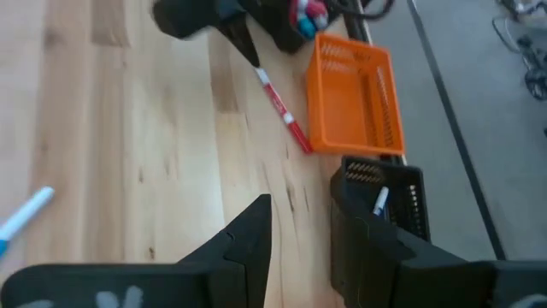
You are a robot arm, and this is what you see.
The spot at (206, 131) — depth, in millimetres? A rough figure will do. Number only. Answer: 322
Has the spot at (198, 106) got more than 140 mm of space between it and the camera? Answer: yes
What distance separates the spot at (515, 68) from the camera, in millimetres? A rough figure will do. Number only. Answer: 2212
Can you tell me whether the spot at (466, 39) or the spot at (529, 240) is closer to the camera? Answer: spot at (529, 240)
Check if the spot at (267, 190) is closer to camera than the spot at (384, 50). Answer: yes
